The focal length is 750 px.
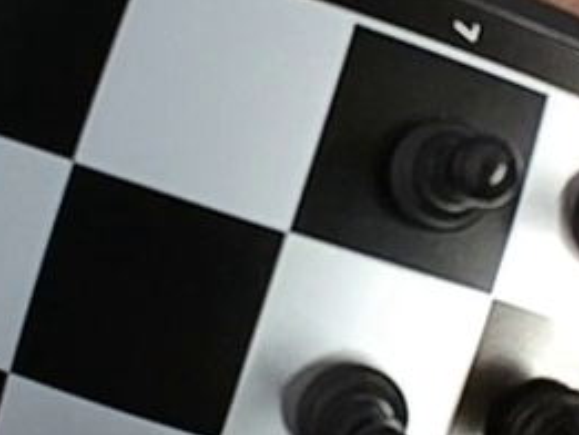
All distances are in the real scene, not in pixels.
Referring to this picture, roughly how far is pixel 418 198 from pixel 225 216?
2.7 cm

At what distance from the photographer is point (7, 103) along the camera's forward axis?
0.327ft

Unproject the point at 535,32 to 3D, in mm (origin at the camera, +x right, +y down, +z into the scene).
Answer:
(38, -28, 107)

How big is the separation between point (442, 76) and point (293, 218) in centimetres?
3.0

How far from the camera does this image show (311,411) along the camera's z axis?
0.102 m

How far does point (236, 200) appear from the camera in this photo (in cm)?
10.3

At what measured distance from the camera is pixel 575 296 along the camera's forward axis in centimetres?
10.8

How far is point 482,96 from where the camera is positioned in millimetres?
106

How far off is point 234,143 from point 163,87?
13 mm

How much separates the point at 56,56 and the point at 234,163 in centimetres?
3.0

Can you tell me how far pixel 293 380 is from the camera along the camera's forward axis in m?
0.104

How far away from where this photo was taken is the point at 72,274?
0.101 m

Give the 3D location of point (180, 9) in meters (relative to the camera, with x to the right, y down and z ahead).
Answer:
(-0.015, -0.029, 0.102)

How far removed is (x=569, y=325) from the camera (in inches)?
4.25

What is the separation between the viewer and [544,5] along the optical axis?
0.356 feet

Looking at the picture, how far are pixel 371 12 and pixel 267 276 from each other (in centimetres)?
4.1

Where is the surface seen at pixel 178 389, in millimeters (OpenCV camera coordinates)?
(-15, 24, 102)

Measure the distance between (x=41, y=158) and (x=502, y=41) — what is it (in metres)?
0.069
